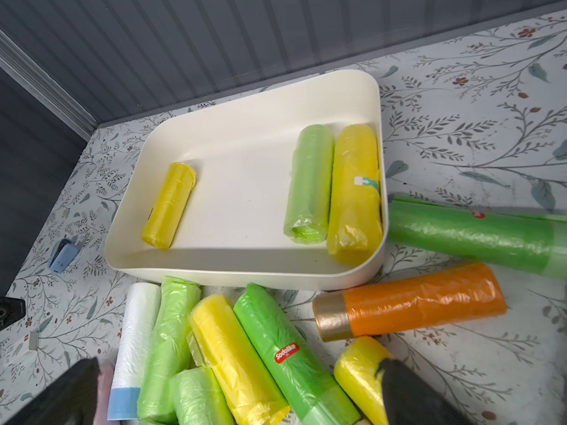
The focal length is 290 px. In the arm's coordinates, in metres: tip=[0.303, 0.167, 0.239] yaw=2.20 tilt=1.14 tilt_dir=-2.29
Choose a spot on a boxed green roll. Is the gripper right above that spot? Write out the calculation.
Boxed green roll: at (327, 412)
Spot straight below the gripper: (340, 411)
Offset right in the image ≈ -0.009 m
Offset up in the image ≈ -0.001 m
Image right, in the arm's axes = (cos(yaw), sin(yaw)) = (cos(2.20), sin(2.20)) = (-0.589, 0.808)
Image up, in the arm's axes = (-sin(yaw), cos(yaw)) = (-0.808, -0.589)
Move = offset right × image right + offset up × image up = -0.009 × (-0.589, 0.808) + (-0.001) × (-0.808, -0.589) = (0.006, -0.007) m
Target = tip + move = (0.303, 0.167) + (0.006, -0.007) = (0.309, 0.160) m
Length of the move = √(0.006² + (-0.007)²) = 0.009 m
Lined up (within 0.02 m)? 0.009 < 0.02, so yes
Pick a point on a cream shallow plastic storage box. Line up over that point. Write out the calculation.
Cream shallow plastic storage box: at (236, 139)
Spot straight below the gripper: (340, 411)
Offset right in the image ≈ -0.107 m
Offset up in the image ≈ 0.363 m
Image right, in the arm's axes = (cos(yaw), sin(yaw)) = (cos(2.20), sin(2.20)) = (-0.589, 0.808)
Image up, in the arm's axes = (-sin(yaw), cos(yaw)) = (-0.808, -0.589)
Move = offset right × image right + offset up × image up = -0.107 × (-0.589, 0.808) + 0.363 × (-0.808, -0.589) = (-0.230, -0.300) m
Target = tip + move = (0.303, 0.167) + (-0.230, -0.300) = (0.073, -0.133) m
Length of the move = √((-0.230)² + (-0.300)²) = 0.378 m
Lined up to begin with (within 0.02 m)? 0.378 ≥ 0.02, so no
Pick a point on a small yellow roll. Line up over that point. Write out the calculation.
Small yellow roll: at (179, 179)
Spot straight below the gripper: (340, 411)
Offset right in the image ≈ -0.193 m
Offset up in the image ≈ 0.292 m
Image right, in the arm's axes = (cos(yaw), sin(yaw)) = (cos(2.20), sin(2.20)) = (-0.589, 0.808)
Image up, in the arm's axes = (-sin(yaw), cos(yaw)) = (-0.808, -0.589)
Move = offset right × image right + offset up × image up = -0.193 × (-0.589, 0.808) + 0.292 × (-0.808, -0.589) = (-0.122, -0.328) m
Target = tip + move = (0.303, 0.167) + (-0.122, -0.328) = (0.181, -0.161) m
Length of the move = √((-0.122)² + (-0.328)²) = 0.350 m
Lined up to begin with (within 0.02 m)? 0.350 ≥ 0.02, so no
